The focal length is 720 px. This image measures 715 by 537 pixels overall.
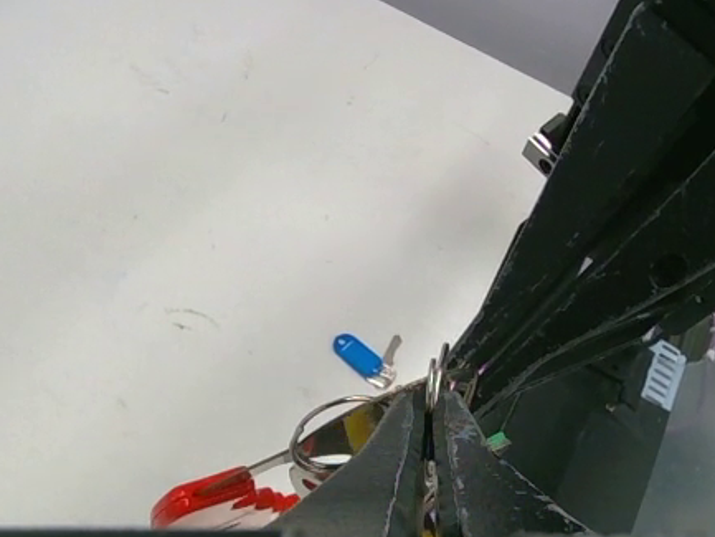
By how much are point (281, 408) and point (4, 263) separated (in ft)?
0.846

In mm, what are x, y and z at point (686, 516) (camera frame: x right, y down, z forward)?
(274, 206, 557)

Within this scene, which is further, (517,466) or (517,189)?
(517,189)

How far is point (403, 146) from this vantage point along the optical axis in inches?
29.91

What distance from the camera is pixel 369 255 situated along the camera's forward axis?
0.671m

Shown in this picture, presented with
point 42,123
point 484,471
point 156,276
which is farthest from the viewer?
point 42,123

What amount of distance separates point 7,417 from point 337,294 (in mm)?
269

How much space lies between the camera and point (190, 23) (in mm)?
826

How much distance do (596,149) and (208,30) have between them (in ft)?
2.401

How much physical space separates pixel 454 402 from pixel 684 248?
6.8cm

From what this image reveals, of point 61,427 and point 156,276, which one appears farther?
point 156,276

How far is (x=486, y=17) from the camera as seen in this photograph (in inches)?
35.11

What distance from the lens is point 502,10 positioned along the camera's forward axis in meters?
0.877

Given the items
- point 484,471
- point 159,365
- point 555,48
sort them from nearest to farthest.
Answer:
1. point 484,471
2. point 159,365
3. point 555,48

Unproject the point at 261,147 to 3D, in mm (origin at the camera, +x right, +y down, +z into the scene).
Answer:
(-92, -118, 732)

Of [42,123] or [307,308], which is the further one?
[42,123]

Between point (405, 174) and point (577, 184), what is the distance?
1.881 feet

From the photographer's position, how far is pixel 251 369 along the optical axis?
1.929 feet

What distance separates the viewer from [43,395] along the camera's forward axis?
55.6 cm

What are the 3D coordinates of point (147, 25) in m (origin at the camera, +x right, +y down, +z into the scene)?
(-0.221, -0.258, 0.813)

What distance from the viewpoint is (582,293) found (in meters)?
0.171

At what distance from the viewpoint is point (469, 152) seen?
0.768 m

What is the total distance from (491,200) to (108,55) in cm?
41.8
